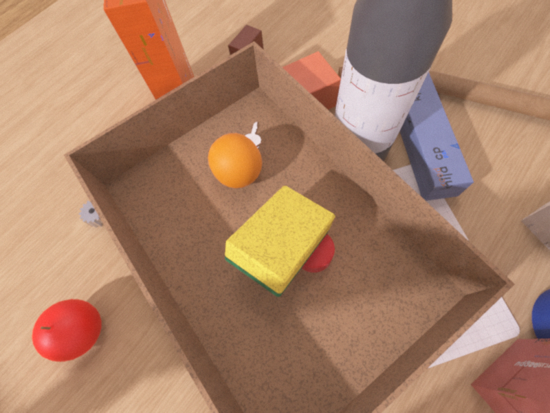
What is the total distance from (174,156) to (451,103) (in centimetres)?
38.3

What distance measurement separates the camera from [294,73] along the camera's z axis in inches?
16.25

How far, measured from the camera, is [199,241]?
1.249ft

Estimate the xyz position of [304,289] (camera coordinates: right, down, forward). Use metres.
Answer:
(0.032, 0.091, 0.352)

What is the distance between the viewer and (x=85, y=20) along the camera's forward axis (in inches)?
21.82

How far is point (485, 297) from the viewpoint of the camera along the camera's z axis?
0.286 metres

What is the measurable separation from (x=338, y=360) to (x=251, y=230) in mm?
159

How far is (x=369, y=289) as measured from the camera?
0.348m

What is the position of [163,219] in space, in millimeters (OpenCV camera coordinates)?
(-137, 16, 395)

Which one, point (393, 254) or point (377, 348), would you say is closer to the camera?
point (377, 348)

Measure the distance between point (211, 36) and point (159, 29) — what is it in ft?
0.737

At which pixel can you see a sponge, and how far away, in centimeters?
(278, 239), 29.6 centimeters

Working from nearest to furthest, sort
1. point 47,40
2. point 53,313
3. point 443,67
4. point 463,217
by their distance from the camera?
point 53,313 < point 463,217 < point 443,67 < point 47,40

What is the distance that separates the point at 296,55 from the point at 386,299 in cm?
37.3

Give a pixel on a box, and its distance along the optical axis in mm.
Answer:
(150, 42), 328 mm

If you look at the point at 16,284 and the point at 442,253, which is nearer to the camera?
the point at 442,253

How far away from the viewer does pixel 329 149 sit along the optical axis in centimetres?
40.1

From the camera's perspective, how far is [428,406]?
0.308m

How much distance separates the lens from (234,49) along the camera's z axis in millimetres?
461
